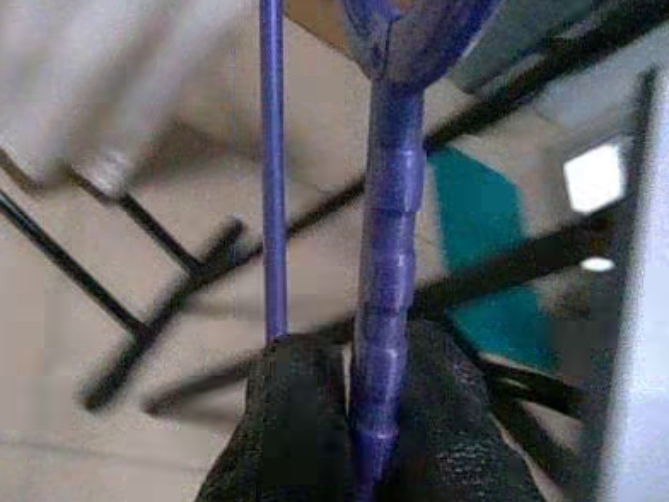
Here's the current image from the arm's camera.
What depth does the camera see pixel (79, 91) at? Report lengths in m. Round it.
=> 0.77 m.
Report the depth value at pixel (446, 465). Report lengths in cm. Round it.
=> 6 cm.
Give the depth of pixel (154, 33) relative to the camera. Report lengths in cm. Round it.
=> 74 cm.
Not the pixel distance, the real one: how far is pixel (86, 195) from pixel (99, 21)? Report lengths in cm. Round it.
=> 31 cm.
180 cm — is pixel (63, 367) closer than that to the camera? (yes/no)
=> Yes.
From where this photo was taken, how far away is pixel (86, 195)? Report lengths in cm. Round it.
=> 94 cm.
